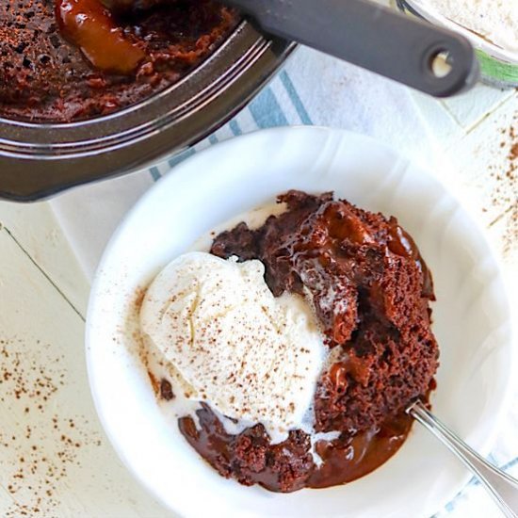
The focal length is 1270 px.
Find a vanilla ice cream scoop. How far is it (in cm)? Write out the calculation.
Position in the image: (236, 339)
Edge pixels: (163, 271), (310, 407)
Size in the image = √((310 - 163)² + (407 - 271)²) = 200 px
Physical size ≈ 7.6 cm
Depth = focal length × physical size / size in the image = 1270 × 7.6 / 200 = 48.3 cm
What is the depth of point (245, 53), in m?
0.406
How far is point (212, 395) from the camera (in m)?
0.487
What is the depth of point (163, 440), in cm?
49.7
